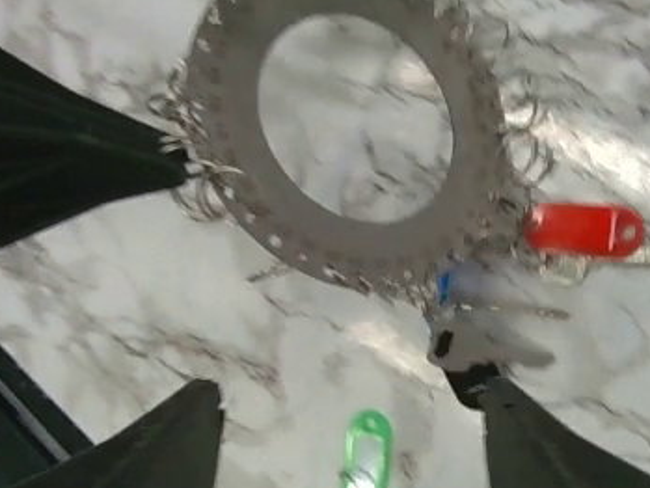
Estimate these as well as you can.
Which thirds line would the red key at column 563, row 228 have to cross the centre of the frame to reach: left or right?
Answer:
Left
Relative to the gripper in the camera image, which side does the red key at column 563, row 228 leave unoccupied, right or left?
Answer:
Left
